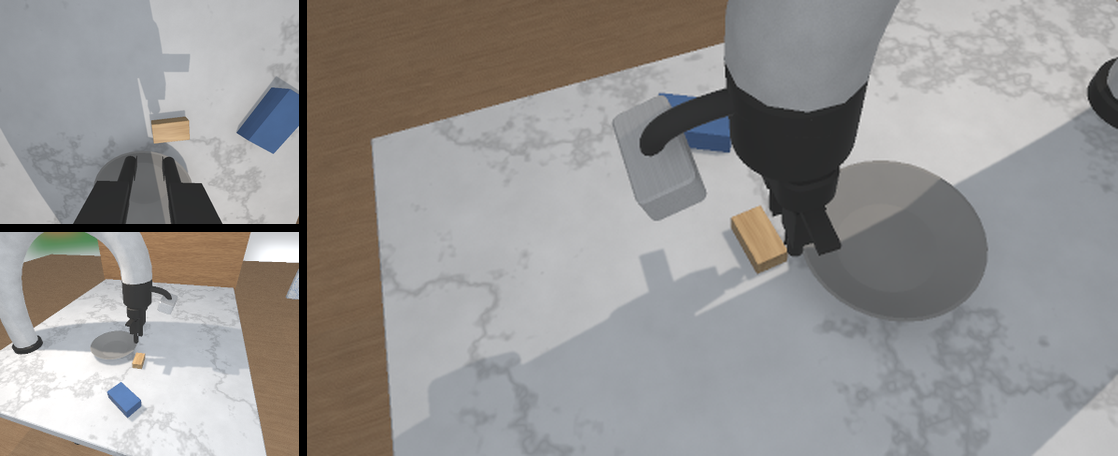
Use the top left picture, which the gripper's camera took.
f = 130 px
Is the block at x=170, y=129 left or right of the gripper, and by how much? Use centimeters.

Right: 2.8cm

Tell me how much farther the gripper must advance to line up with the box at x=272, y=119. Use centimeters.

4.3cm

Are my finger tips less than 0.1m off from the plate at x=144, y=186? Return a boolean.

False

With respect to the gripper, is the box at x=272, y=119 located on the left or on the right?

Right

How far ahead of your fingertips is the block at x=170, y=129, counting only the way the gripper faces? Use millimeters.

50mm

